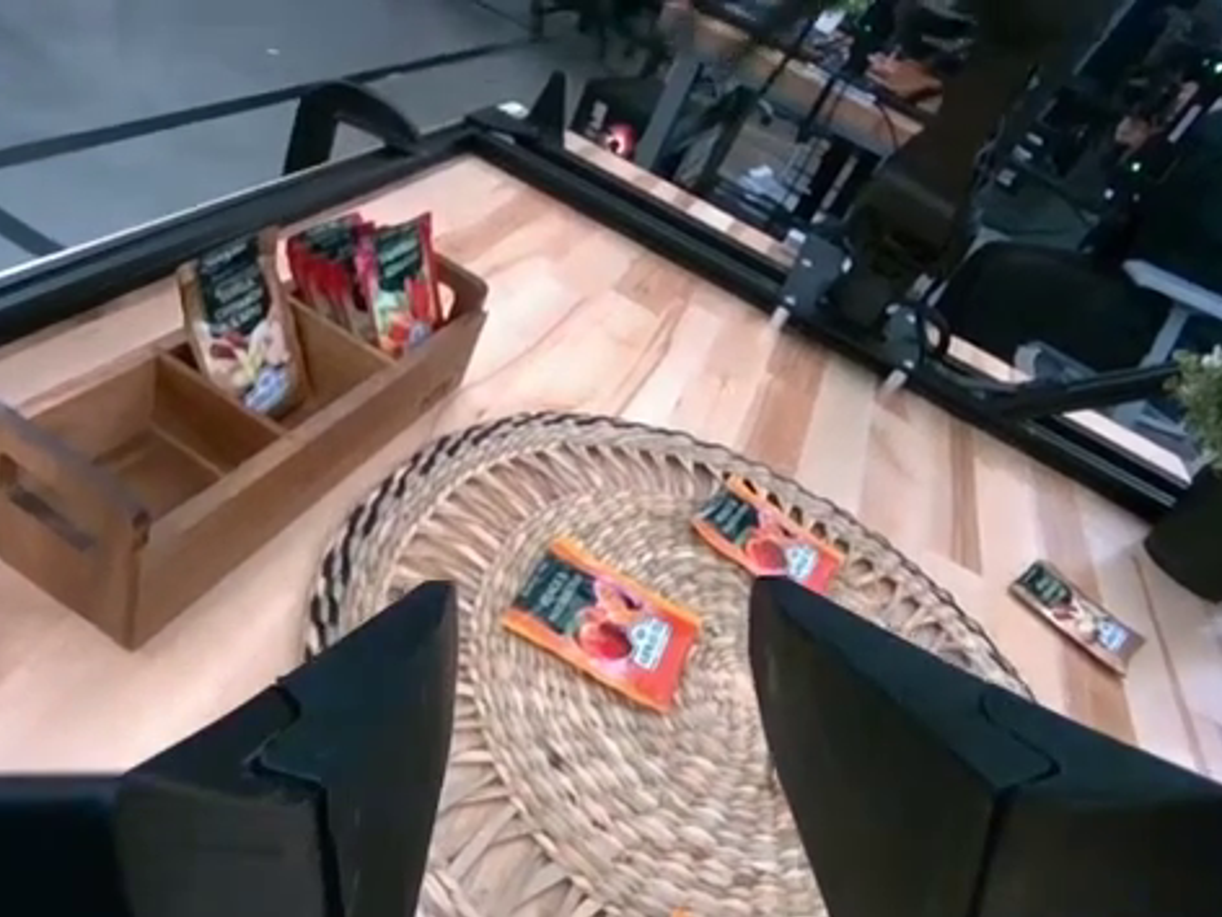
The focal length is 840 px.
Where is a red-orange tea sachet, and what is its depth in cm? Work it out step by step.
Location: (588, 612)
Edge pixels: (529, 579), (681, 667)
Size in the image = √((681 − 529)² + (667 − 579)²) = 176 px
Physical size ≈ 7.5 cm
Distance from the camera = focal length × physical size ÷ size in the image = 840 × 7.5 ÷ 176 = 35.8 cm
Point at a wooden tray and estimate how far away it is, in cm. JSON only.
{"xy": [128, 519], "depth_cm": 25.1}
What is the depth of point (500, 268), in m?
0.587
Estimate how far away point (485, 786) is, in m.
0.291
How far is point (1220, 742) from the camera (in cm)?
46.9
